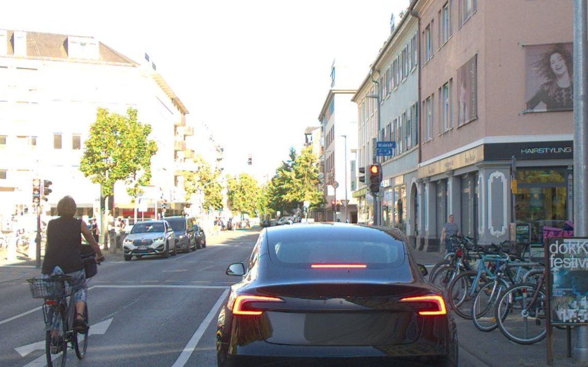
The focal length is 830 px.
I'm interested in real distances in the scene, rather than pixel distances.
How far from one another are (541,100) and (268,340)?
22.9 metres

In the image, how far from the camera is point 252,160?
6491cm

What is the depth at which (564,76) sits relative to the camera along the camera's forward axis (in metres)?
26.6

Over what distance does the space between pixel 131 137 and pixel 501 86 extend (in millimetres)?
23386

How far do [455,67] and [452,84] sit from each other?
106cm

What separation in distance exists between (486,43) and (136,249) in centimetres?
1595

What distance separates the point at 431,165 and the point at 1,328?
88.3ft

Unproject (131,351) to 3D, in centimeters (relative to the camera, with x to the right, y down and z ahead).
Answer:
(-188, 185, 954)

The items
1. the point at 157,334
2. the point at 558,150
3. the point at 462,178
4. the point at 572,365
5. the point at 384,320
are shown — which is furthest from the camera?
the point at 462,178

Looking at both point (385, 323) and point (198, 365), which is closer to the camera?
point (385, 323)

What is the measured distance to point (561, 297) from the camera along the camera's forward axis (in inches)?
333

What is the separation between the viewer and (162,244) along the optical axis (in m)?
34.5

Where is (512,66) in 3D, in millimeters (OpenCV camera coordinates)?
(7176, -3640, 27210)

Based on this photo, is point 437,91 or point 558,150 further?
point 437,91

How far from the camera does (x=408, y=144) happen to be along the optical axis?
1682 inches

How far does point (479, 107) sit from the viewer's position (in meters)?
28.4

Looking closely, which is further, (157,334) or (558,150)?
(558,150)

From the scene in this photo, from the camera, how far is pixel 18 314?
45.6 ft

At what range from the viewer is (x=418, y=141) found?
133ft

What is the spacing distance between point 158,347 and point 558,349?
458cm

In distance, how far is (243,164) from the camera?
6489cm

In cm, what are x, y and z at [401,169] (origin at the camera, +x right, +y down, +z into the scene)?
(598, -72, 4600)

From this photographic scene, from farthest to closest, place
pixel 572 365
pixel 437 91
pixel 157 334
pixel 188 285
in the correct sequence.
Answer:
pixel 437 91
pixel 188 285
pixel 157 334
pixel 572 365
